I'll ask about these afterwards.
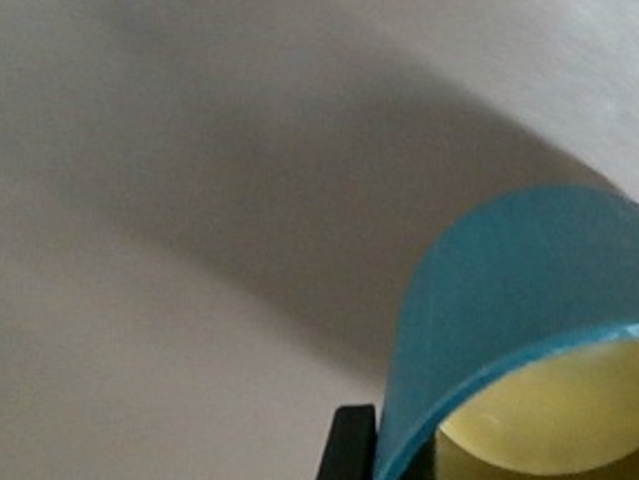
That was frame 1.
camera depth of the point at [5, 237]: 23 cm.
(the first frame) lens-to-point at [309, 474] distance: 24 cm.
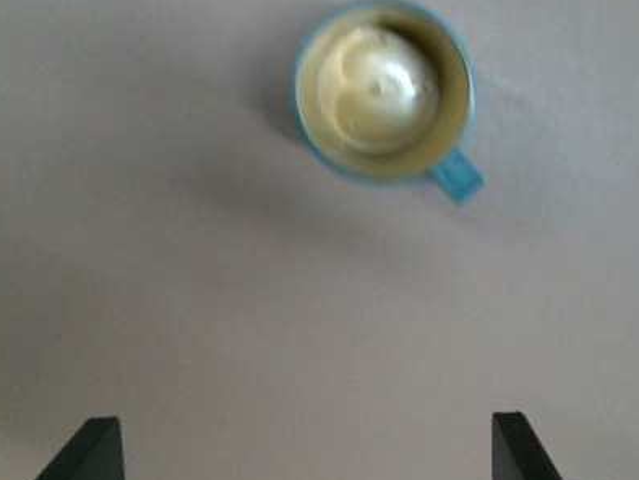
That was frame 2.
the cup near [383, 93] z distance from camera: 33 cm.
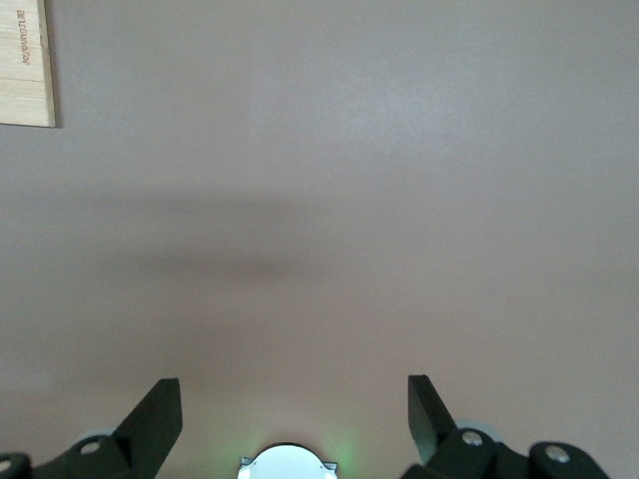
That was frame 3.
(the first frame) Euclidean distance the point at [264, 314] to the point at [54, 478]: 7 cm.
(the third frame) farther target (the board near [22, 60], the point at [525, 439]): The point at [525, 439].
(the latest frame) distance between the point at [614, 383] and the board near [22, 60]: 108 cm.
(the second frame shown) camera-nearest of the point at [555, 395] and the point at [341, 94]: The point at [341, 94].
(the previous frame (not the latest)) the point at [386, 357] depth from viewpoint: 40 cm.
